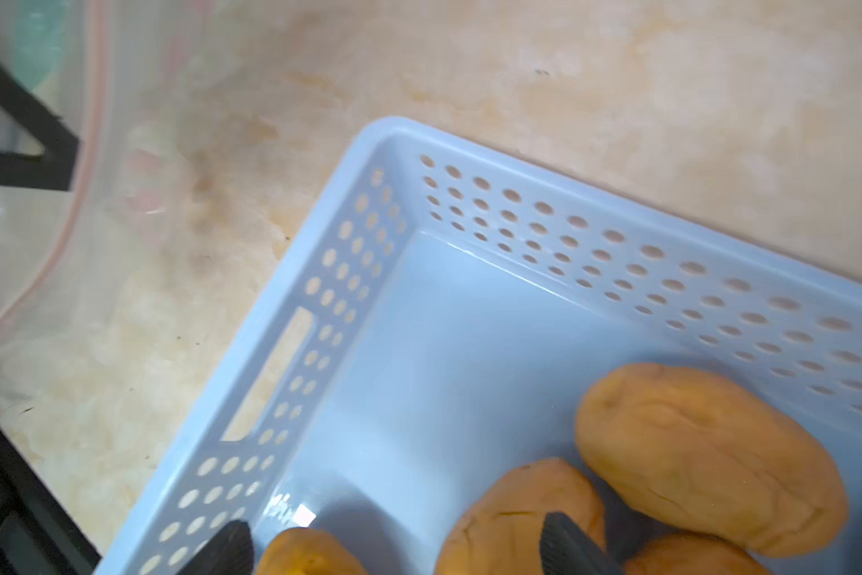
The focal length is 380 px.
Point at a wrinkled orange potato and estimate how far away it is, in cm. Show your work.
Location: (700, 455)
Edge pixels: (690, 530), (738, 386)
Span in pixels = √((738 − 690)² + (530 − 386)²) = 152 px
True span ≈ 5.6 cm
Depth = focal length × true span / span in pixels = 380 × 5.6 / 152 = 14.0 cm
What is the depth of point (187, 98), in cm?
33.3
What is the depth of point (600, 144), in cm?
23.5
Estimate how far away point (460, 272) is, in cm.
23.3
